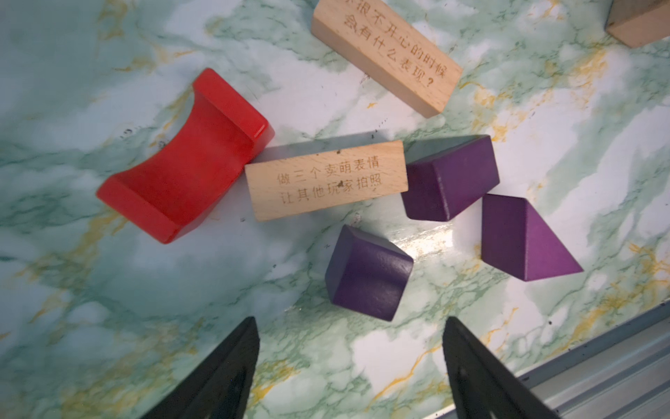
<question>Which way is the purple cube from the fingertips, left or right, and how far?</question>
<answer>Right: 0.9 cm</answer>
<question>Which is closer, the red wooden arch block seen at <185, 159> or the tan engraved wooden block seen at <327, 178>, to the gripper fingertips?</question>
<answer>The tan engraved wooden block</answer>
<question>With respect to the gripper, is the purple triangular wedge located on the left or on the right?</question>
<answer>Right</answer>
<question>Determine, in the wrist camera frame, whether the TCP must shift up or down to point straight at the purple rectangular bar.</question>
<answer>Up</answer>
<question>Does the purple rectangular bar appear on the right-hand side relative to the gripper?</question>
<answer>Yes</answer>
